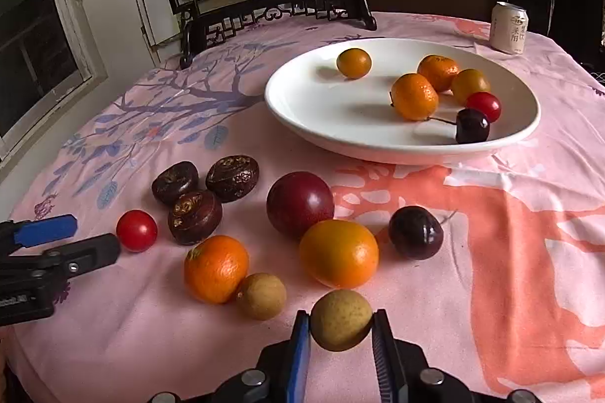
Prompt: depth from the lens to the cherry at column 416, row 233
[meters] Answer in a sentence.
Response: The camera is separated from the cherry at column 416, row 233 by 0.153 m.

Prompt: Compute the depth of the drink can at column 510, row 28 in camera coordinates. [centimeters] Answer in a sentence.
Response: The drink can at column 510, row 28 is at a depth of 35.4 cm.

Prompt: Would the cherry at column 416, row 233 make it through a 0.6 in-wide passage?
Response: No.

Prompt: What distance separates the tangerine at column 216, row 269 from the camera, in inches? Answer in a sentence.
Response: The tangerine at column 216, row 269 is at a depth of 5.5 in.

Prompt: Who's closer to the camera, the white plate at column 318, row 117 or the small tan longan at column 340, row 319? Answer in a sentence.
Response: In the comparison between the white plate at column 318, row 117 and the small tan longan at column 340, row 319, the closer to the camera is the small tan longan.

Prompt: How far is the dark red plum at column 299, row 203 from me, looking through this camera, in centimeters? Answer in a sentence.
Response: The range from the camera to the dark red plum at column 299, row 203 is 16.4 cm.

